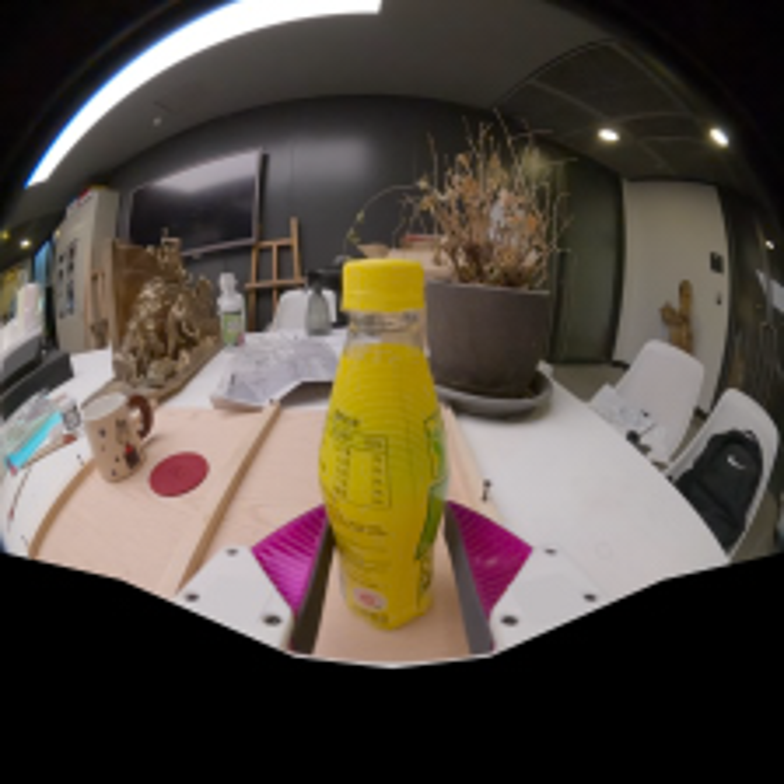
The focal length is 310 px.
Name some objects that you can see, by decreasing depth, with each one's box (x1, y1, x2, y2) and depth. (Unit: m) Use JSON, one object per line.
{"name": "wooden easel", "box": [245, 217, 304, 332], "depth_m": 2.254}
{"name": "black television", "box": [130, 150, 262, 256], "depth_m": 1.868}
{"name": "white chair", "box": [270, 290, 336, 329], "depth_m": 1.741}
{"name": "white spray bottle", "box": [217, 273, 245, 346], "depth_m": 0.755}
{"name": "bronze statue", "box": [112, 238, 220, 396], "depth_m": 0.597}
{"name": "gray plant pot", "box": [427, 280, 553, 399], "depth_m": 0.444}
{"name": "light wooden board", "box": [38, 410, 494, 665], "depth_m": 0.326}
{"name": "red round coaster", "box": [150, 452, 210, 497], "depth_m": 0.305}

